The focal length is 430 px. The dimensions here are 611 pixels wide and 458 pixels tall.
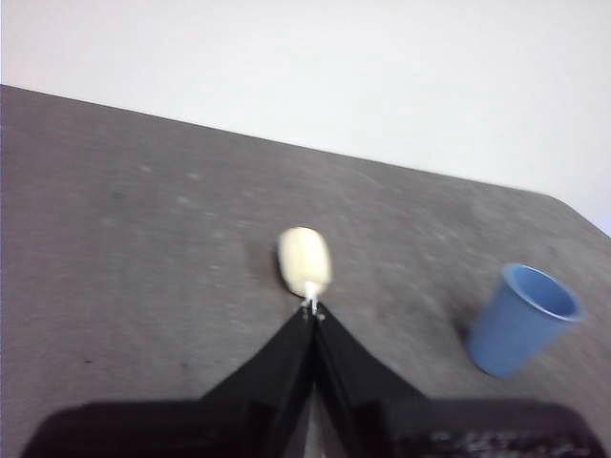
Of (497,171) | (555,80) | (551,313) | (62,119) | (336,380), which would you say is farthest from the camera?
(497,171)

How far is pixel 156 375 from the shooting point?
343 mm

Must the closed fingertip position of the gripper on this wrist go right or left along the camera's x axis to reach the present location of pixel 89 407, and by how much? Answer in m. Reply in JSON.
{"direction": "left", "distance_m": 0.029}

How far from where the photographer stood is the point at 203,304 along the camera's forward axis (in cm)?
42.1

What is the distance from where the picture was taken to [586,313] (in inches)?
26.24

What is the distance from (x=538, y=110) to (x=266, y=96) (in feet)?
1.874

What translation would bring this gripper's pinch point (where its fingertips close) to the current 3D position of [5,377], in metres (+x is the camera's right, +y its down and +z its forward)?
(-0.214, 0.076, 0.170)

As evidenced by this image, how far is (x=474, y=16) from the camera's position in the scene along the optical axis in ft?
2.490

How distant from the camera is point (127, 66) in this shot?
66.9 cm

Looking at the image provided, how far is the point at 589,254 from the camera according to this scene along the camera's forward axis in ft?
2.857

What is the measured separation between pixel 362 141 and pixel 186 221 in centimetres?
44.6

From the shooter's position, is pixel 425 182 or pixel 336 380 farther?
pixel 425 182

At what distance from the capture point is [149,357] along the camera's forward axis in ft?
1.160

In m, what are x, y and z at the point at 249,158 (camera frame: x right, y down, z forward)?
(-0.105, -0.118, 0.718)

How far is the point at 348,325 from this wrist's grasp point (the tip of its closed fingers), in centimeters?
34.5

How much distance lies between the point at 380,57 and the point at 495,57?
22.9 cm

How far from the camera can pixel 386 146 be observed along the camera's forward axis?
2.862 ft

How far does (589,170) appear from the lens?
103.9cm

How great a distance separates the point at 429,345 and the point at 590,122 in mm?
767

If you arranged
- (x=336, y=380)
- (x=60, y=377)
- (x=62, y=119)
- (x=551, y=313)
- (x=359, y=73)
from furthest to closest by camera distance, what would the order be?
(x=359, y=73) → (x=62, y=119) → (x=551, y=313) → (x=60, y=377) → (x=336, y=380)

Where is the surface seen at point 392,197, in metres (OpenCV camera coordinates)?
(0.145, -0.059, 0.786)

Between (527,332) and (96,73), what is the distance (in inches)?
26.80

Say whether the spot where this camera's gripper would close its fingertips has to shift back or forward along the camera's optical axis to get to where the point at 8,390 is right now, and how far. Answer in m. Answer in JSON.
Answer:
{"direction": "forward", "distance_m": 0.163}

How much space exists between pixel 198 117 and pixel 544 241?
27.20 inches

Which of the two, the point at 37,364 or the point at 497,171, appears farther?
the point at 497,171

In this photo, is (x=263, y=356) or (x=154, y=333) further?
(x=154, y=333)

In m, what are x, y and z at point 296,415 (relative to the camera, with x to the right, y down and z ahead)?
(-0.004, 0.043, 0.100)
